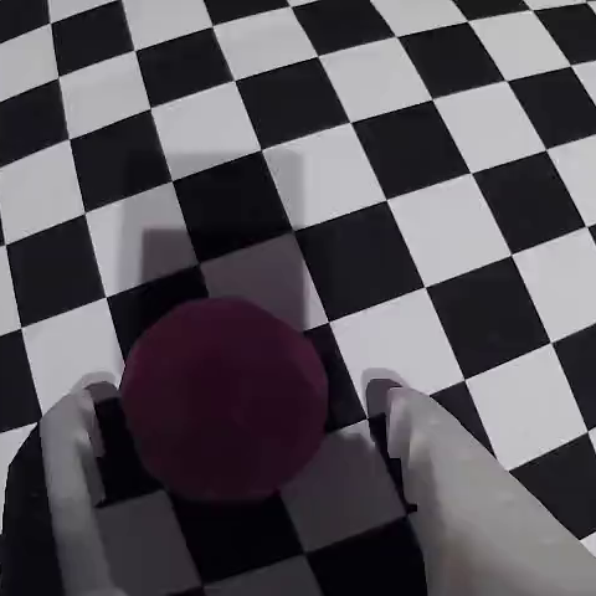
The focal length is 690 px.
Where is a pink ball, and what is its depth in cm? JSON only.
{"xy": [224, 388], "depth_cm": 9.9}
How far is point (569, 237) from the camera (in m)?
0.141
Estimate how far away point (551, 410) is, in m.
0.129
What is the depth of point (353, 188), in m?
0.143
